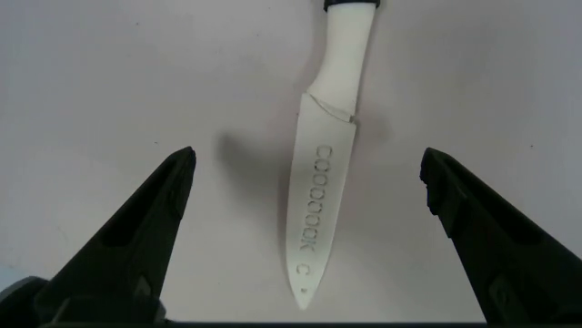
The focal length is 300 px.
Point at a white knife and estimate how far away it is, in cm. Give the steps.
Position in the image: (326, 127)
Edges: (294, 145), (349, 156)
Apparent size = sqrt((349 - 294)^2 + (156 - 145)^2) = 56 px
True size: about 2.3 cm
Distance = focal length * true size / apparent size = 300 * 2.3 / 56 = 12.3 cm
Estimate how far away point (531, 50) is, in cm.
11.8
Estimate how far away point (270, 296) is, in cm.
15.4
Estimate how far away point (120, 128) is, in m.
0.13
